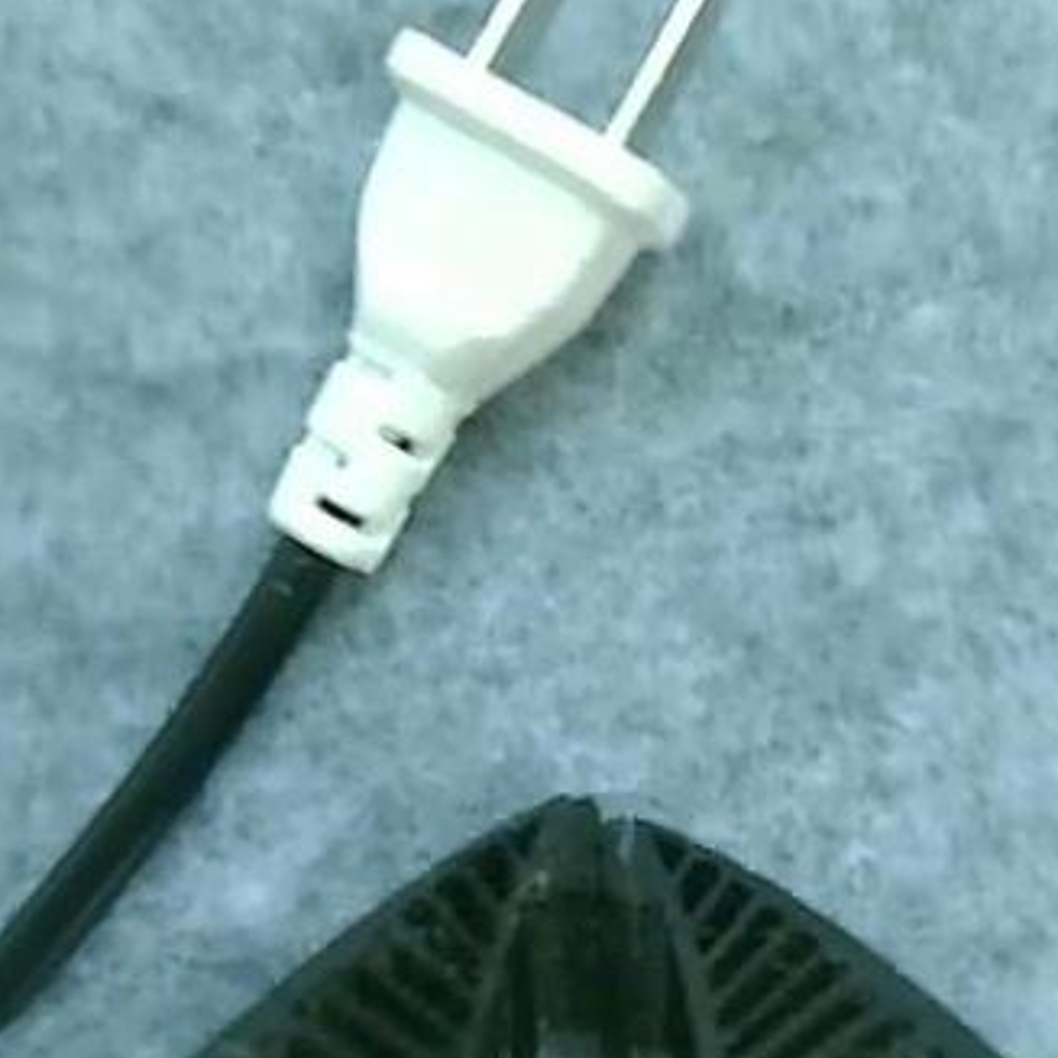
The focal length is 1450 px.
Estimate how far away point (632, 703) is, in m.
0.121
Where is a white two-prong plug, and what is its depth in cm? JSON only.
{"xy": [506, 211], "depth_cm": 11.1}
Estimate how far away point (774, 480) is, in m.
0.122
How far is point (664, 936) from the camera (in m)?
0.105
